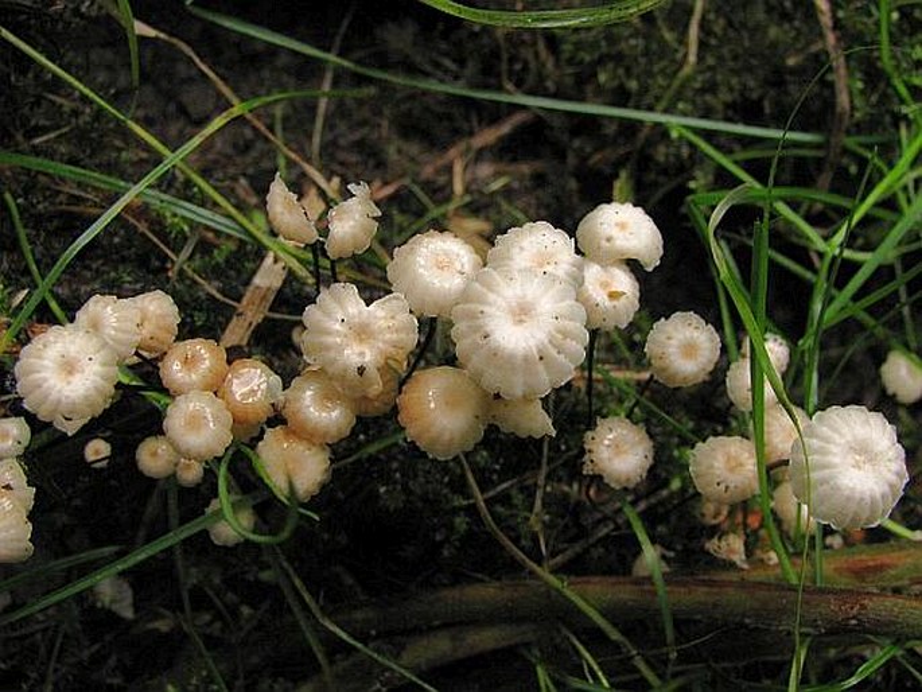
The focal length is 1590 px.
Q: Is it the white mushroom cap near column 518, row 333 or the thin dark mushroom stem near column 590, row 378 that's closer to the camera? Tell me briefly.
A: The white mushroom cap is nearer.
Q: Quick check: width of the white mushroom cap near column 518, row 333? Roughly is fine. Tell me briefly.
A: My estimate is 0.01 m.
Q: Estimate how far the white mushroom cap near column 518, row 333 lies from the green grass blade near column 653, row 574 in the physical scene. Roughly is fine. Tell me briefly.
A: About 0.03 m.
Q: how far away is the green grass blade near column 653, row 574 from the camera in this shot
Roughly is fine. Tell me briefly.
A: It's 0.14 m away.
